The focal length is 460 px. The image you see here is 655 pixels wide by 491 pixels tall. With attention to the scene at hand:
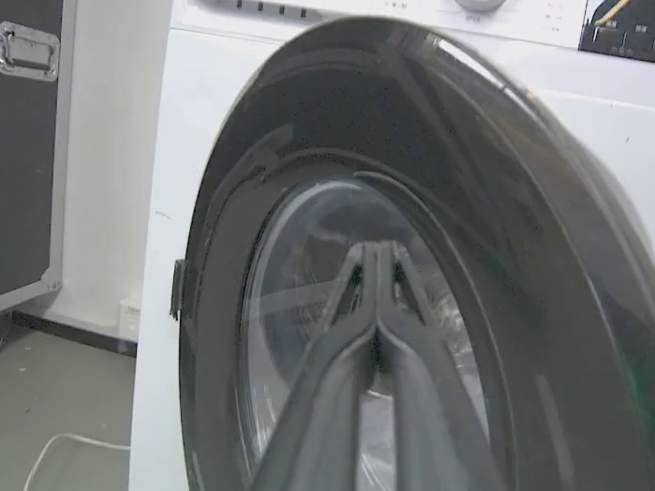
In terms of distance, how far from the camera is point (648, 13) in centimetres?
36.4

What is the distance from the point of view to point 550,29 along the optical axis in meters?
0.389

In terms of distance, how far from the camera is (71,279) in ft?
4.223

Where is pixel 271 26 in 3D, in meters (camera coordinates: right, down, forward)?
(-0.057, -0.219, 0.460)

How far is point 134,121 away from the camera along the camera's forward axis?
3.797 ft

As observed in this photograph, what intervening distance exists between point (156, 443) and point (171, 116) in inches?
15.18

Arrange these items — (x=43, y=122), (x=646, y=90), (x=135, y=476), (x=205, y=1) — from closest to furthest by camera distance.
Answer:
(x=646, y=90) → (x=205, y=1) → (x=135, y=476) → (x=43, y=122)

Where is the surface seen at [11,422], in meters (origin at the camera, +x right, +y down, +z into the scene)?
(-0.625, 0.351, 0.982)

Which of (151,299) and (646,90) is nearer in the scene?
(646,90)

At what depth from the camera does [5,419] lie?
99.2 centimetres

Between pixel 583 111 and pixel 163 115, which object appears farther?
pixel 163 115

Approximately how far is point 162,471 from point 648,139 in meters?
0.653

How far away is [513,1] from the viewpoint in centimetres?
39.7

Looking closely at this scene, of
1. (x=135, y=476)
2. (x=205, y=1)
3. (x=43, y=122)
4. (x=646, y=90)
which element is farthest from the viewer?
(x=43, y=122)

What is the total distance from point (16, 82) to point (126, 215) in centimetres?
36.4

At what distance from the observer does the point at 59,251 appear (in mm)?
1277

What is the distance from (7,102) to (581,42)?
114.1 cm

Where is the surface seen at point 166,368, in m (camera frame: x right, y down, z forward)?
(-0.182, 0.141, 0.551)

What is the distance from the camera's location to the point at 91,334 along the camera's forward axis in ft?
4.232

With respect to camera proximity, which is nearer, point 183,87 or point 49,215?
point 183,87

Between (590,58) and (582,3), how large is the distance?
2.04 inches

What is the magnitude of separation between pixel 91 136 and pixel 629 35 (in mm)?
1192

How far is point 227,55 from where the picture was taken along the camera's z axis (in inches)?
18.61
